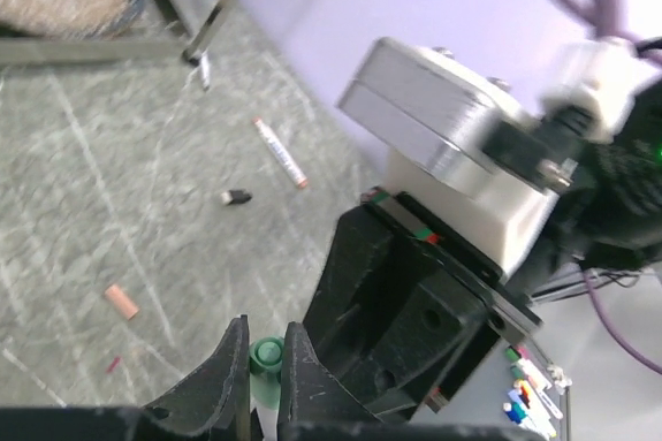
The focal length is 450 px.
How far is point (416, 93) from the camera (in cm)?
11.4
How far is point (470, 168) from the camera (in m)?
0.118
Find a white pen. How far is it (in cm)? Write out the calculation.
Location: (272, 139)
Edge pixels: (256, 118), (304, 186)
Size in pixels = √((304 - 256)² + (186 - 118)²) = 83 px
Actual size ≈ 11.1 cm
Distance from the camera = focal length × actual size / size in pixels = 450 × 11.1 / 83 = 60.2 cm
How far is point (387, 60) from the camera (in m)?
0.118
